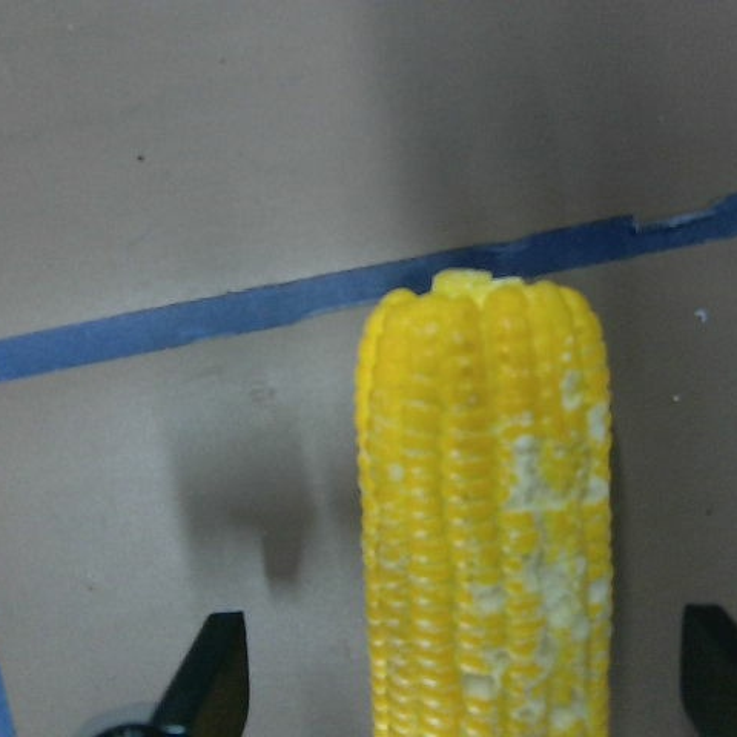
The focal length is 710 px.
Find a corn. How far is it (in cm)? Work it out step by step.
Location: (482, 407)
Opposite edges: (363, 503), (608, 503)
Apparent span = 608 - 363 = 245 px
True span ≈ 4.6 cm
Distance = focal length * true span / apparent span = 710 * 4.6 / 245 = 13.3 cm
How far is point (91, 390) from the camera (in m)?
0.167
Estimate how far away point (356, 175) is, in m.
0.164
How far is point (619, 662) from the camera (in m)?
0.175
